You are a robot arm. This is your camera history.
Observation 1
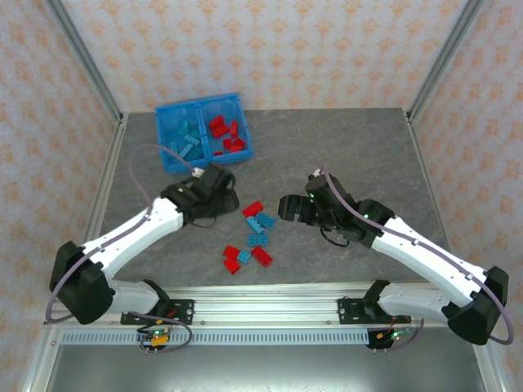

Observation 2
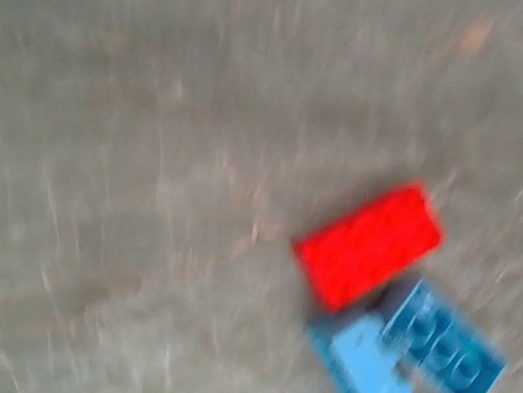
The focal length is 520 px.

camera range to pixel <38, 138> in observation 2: 0.21 m.
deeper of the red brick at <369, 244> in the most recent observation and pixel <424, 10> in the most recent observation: Pixel <424, 10> in the most recent observation.
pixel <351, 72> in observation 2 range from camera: 0.25 m.
